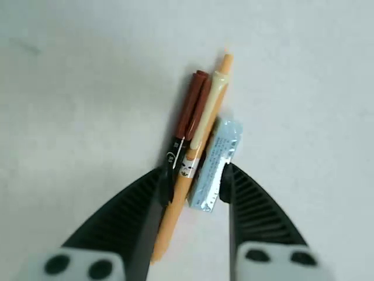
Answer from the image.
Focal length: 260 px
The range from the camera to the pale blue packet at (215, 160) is 0.169 m.
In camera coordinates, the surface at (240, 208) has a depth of 0.103 m.
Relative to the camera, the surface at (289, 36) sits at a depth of 0.171 m.
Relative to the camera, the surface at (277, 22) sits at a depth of 0.167 m.
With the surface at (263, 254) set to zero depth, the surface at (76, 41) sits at 0.072 m.
